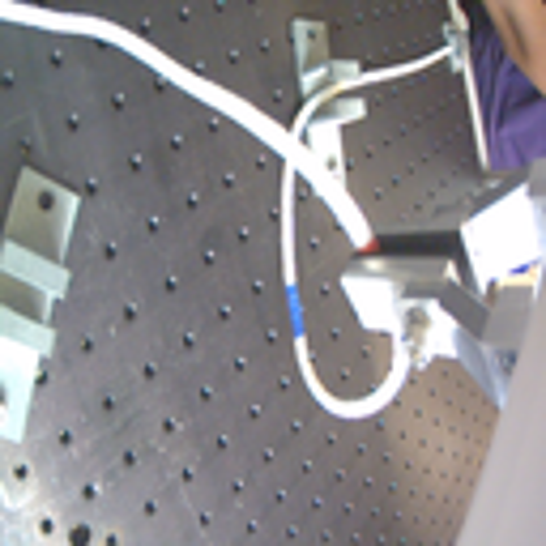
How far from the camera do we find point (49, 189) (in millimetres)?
184

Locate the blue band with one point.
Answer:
(292, 309)

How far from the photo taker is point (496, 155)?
0.60 meters

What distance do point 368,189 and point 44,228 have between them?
0.728ft

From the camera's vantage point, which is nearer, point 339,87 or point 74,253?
point 74,253

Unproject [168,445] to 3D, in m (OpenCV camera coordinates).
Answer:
(-0.053, 0.068, 0.224)

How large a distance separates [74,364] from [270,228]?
126 mm

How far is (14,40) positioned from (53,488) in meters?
0.16

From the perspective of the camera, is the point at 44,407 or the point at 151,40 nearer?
the point at 44,407

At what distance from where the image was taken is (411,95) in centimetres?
35.6

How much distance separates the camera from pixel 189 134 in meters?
0.23

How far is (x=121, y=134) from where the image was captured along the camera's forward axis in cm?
20.8

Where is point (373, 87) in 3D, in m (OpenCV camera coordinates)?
(0.079, -0.105, 0.323)

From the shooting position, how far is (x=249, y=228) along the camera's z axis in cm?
25.5

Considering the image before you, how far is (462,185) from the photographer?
0.41 metres

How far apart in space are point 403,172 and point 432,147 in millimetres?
54

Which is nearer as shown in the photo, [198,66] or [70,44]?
[70,44]

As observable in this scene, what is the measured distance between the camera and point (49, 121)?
0.610ft
